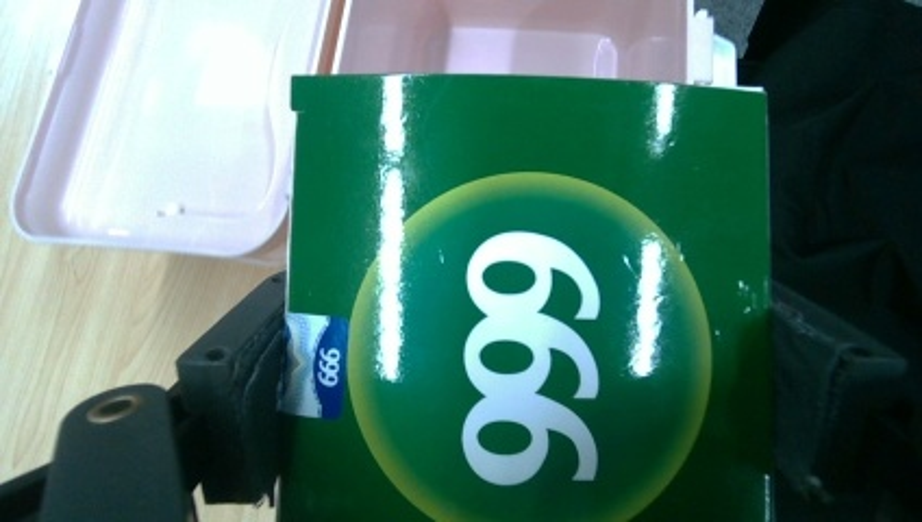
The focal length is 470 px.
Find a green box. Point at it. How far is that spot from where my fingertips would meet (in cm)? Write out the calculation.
Where the fingertips would meet: pixel (501, 292), depth ≈ 11.4 cm
Green box: pixel (529, 373), depth ≈ 7.2 cm
Ahead = object depth - fingertip depth = 7.2 - 11.4 = -4.2 cm
Right of the fingertips ≈ 0.1 cm
Down from the fingertips ≈ 1.0 cm
Straight-line distance = √(ahead² + right² + down²) = √((-4.2)² + 0.1² + 1.0²) = 4.3 cm
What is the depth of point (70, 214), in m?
0.238
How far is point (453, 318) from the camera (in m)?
0.073
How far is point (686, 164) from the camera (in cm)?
7.4
